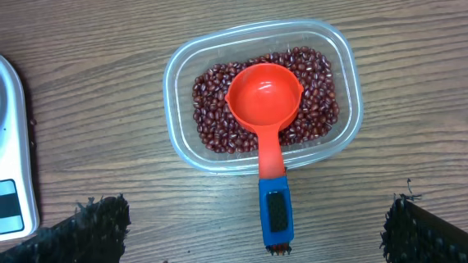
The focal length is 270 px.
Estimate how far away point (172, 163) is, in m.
0.287
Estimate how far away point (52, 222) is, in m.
0.288
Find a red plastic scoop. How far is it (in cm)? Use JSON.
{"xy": [263, 96], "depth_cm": 25.3}
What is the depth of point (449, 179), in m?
0.270
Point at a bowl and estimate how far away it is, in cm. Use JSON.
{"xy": [236, 44], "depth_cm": 22.9}
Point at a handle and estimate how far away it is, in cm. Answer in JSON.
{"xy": [271, 156], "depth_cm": 20.6}
